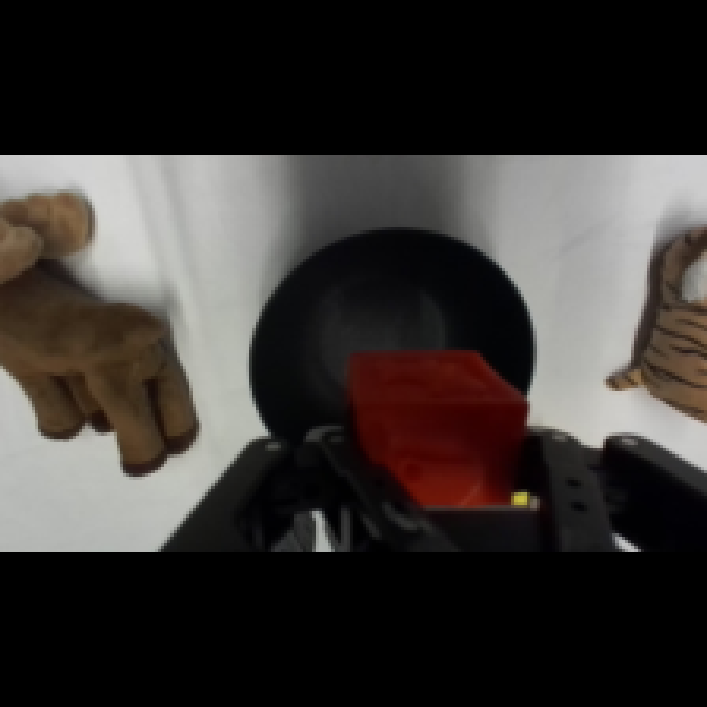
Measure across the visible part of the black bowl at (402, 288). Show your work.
Real span ≈ 16.1 cm
Edge pixels: (254, 353), (520, 297)
Span in pixels = sqrt((520 - 254)^2 + (353 - 297)^2) = 272 px
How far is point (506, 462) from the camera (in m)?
0.122
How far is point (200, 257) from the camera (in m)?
0.268
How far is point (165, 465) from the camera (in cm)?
33.1
